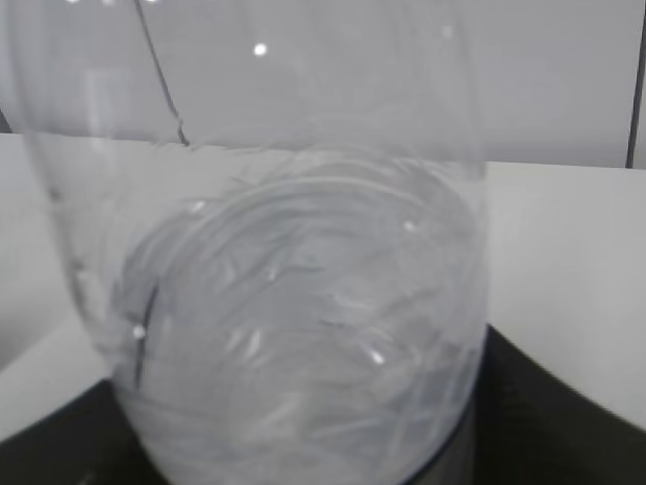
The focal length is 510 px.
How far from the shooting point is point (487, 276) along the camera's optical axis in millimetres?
275

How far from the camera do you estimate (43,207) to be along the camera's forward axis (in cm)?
48.0

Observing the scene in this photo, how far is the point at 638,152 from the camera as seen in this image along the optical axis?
0.344 meters

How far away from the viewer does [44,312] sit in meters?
0.337

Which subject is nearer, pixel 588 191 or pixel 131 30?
pixel 588 191

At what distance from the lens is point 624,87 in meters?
0.323

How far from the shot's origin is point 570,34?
1.049 feet

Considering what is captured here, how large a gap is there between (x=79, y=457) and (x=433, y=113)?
1.152 feet

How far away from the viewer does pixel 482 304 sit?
0.260m

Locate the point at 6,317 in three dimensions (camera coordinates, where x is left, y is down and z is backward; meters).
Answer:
(0.206, 0.049, -0.340)

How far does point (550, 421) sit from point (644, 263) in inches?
9.10

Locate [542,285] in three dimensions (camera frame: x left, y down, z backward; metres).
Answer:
(-0.113, 0.022, -0.265)

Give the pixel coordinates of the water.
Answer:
[296,389]

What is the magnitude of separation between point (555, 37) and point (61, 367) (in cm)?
35.7

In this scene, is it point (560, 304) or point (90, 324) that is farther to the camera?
point (90, 324)

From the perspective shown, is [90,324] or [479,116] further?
[479,116]

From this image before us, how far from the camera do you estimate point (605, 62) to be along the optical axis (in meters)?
0.320

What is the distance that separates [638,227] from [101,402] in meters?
0.295
